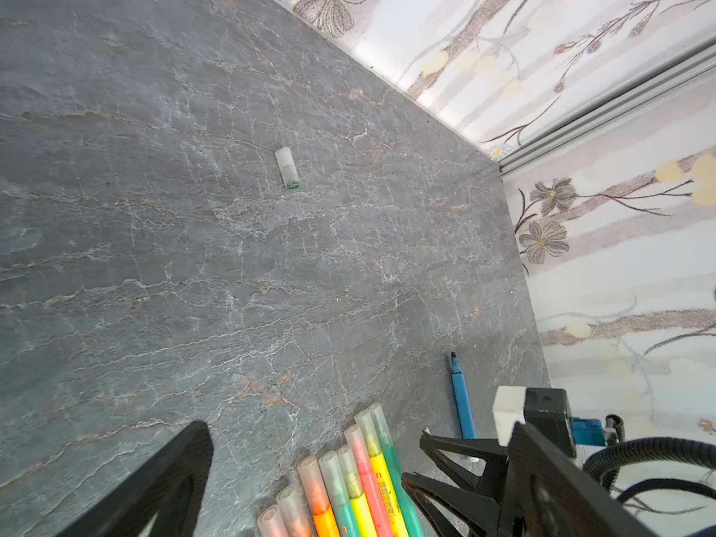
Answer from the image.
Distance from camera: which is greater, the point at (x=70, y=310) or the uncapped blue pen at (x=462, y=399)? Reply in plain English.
Between the point at (x=70, y=310) and the uncapped blue pen at (x=462, y=399), the more distant from the lens is the uncapped blue pen at (x=462, y=399).
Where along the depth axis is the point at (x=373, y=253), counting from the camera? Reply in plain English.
Along the camera's viewing axis, the point at (x=373, y=253) is 357 mm out.
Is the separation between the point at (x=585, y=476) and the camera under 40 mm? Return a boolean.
false
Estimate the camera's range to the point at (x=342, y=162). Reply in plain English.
The depth of the point at (x=342, y=162) is 360 mm.
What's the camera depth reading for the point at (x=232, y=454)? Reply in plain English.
Looking through the camera, the point at (x=232, y=454) is about 211 mm away.
